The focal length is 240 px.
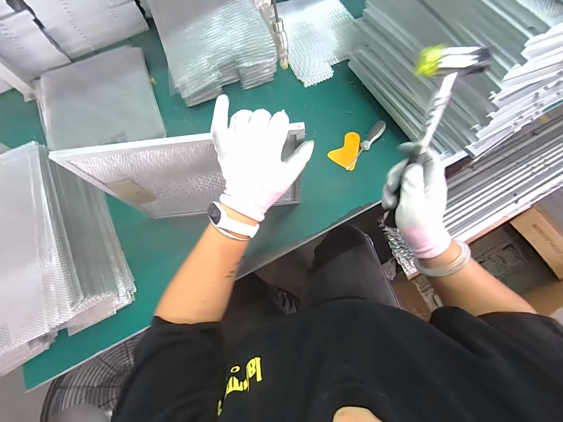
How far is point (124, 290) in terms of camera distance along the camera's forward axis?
476 mm

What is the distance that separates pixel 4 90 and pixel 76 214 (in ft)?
1.938

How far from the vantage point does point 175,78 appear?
0.571 m

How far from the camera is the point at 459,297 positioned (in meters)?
0.366

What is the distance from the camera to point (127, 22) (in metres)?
0.722

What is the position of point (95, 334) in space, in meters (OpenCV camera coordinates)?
(-0.402, 0.268, 0.522)

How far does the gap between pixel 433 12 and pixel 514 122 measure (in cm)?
25.1

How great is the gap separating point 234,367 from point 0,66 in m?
0.911

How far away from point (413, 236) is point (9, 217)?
2.263 ft

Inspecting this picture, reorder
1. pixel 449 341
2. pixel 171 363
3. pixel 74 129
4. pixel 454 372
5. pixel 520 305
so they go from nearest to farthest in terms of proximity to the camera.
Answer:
1. pixel 454 372
2. pixel 449 341
3. pixel 171 363
4. pixel 520 305
5. pixel 74 129

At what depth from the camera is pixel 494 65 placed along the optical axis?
32.2 cm

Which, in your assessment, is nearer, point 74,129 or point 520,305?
point 520,305

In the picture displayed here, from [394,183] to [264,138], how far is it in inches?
7.45

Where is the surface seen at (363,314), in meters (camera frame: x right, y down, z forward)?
(0.107, 0.136, 0.318)

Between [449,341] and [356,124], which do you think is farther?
[356,124]

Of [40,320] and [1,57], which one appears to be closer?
[40,320]

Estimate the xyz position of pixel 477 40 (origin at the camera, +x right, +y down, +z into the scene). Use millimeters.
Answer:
(273, -236, 335)

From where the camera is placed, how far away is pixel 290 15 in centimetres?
75.7

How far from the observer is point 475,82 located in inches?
14.58

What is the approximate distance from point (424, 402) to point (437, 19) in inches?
19.91

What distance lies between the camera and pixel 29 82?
0.684 m

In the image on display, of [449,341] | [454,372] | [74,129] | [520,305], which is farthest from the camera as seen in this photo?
[74,129]

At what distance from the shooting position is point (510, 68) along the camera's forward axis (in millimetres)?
310
